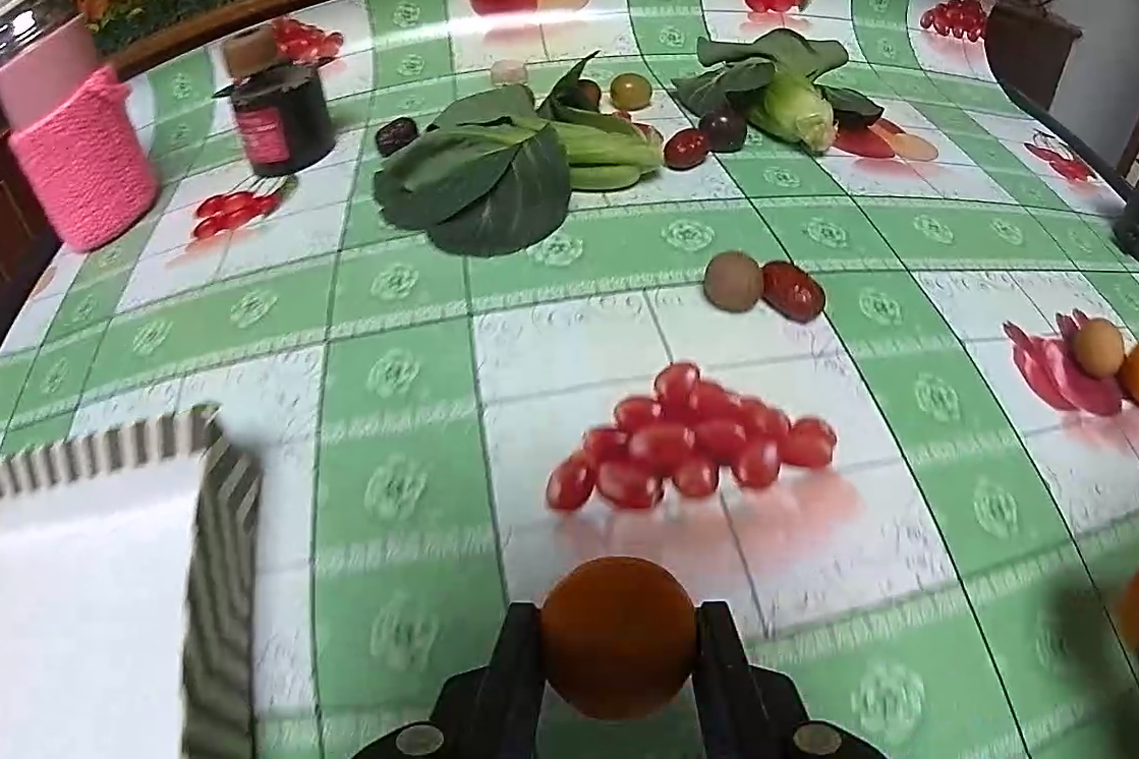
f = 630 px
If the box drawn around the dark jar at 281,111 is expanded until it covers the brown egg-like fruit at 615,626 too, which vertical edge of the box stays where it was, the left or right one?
left
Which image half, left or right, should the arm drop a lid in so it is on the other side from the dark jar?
right
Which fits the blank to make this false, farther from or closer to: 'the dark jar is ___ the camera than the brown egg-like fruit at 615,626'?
closer to
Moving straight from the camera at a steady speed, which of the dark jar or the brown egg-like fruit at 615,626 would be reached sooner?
the brown egg-like fruit
